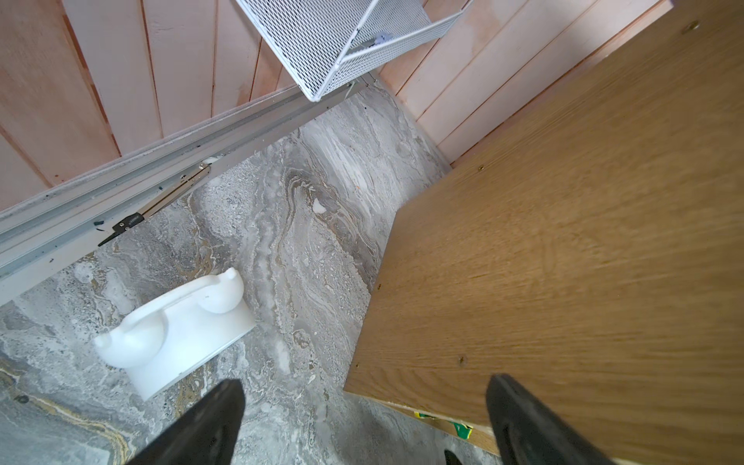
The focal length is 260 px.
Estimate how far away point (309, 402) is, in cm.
27.5
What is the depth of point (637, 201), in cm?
14.1
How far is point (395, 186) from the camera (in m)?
0.44
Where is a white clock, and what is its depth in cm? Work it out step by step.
Pixel: (173, 334)
Endpoints: (157, 297), (200, 365)
Size in the image = √((200 − 157)² + (365 − 297)²) = 80 px
True size ≈ 5.2 cm
Depth = focal length × true size / size in the image = 260 × 5.2 / 80 = 16.9 cm
